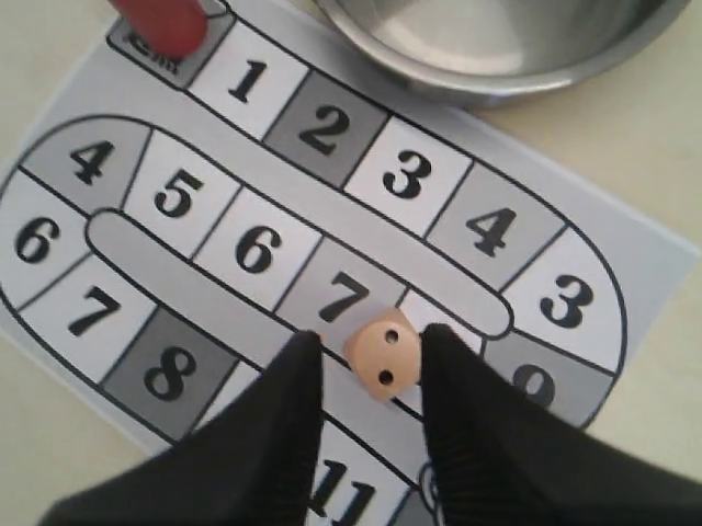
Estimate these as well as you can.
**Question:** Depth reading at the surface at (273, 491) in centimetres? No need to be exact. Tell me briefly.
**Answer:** Looks like 6 cm.

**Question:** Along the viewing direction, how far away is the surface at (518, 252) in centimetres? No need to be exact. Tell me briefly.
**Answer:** I'd say 25 cm.

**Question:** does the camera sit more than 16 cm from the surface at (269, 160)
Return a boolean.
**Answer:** True

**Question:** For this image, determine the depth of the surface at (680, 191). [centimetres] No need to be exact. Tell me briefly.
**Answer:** The camera is 24 cm from the surface at (680, 191).

